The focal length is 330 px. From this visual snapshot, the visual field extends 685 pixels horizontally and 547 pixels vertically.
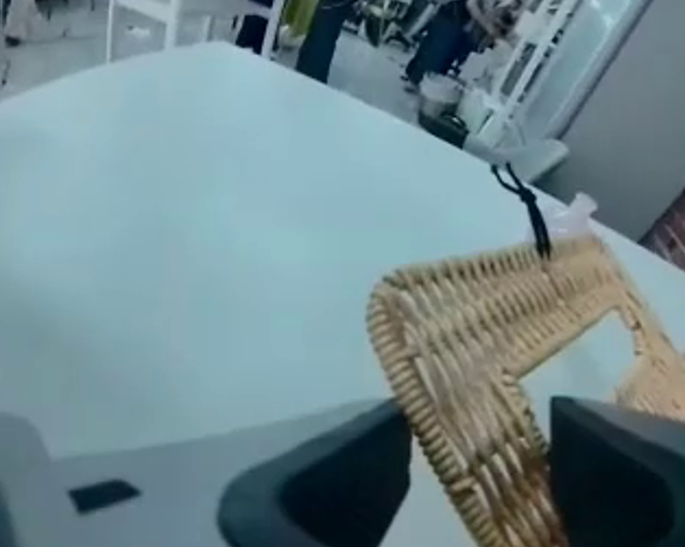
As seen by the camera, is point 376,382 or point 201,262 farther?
point 201,262

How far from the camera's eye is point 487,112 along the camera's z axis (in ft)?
6.339

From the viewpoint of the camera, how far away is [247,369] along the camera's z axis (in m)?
0.218

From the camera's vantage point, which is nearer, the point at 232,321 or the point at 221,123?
the point at 232,321

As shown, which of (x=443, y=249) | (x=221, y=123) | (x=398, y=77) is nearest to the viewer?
(x=443, y=249)

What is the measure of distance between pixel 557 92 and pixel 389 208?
0.825 metres

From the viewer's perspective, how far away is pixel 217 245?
278 millimetres

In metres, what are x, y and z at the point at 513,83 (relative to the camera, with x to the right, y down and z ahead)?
(0.990, -1.208, 1.661)

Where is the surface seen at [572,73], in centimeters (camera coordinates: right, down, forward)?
(60.7, -58.1, 66.8)

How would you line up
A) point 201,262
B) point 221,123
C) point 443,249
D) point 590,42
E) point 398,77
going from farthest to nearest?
point 398,77 > point 590,42 > point 221,123 > point 443,249 > point 201,262

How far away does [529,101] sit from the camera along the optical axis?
101.3 centimetres

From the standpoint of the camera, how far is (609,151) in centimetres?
69.1

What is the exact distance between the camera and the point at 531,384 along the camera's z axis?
9.38 inches

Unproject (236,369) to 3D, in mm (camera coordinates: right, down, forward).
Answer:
(-67, 59, 217)

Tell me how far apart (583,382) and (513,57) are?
89.09 inches

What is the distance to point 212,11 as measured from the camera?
1.443m

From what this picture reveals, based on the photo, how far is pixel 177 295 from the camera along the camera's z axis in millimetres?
241

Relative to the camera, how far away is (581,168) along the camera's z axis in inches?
29.99

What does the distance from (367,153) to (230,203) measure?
0.202 m

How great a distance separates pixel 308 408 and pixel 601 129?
0.980 metres

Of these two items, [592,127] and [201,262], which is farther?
[592,127]

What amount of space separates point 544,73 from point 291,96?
3.372 feet

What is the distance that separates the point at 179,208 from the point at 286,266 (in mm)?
110
